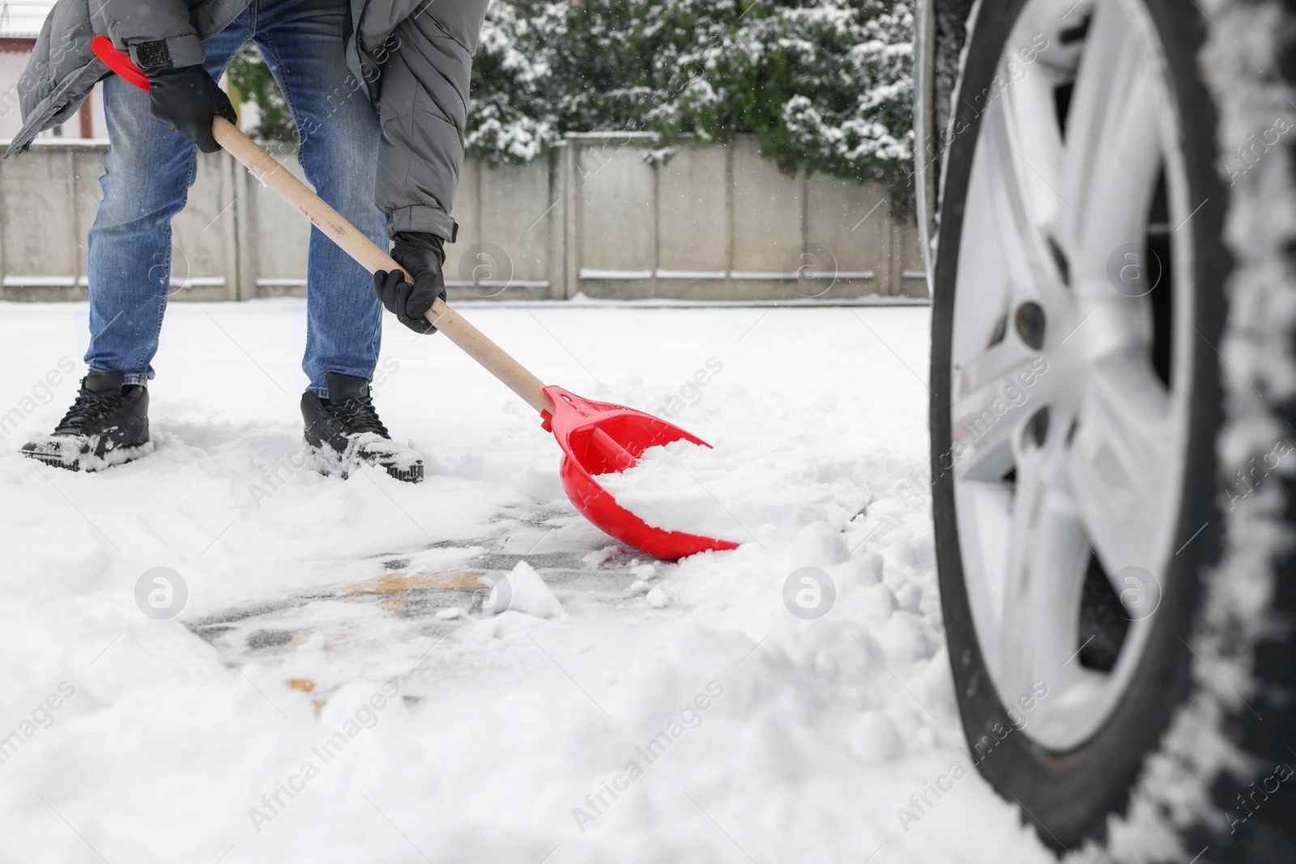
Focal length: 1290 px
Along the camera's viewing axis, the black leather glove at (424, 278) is 172.4 centimetres out.
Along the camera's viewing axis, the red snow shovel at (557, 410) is 172.5 centimetres out.
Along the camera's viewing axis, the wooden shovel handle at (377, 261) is 173.2 centimetres out.
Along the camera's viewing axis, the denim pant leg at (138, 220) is 185.9 centimetres out.
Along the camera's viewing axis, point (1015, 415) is 98.9 centimetres out.
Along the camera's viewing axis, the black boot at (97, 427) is 181.6 centimetres out.
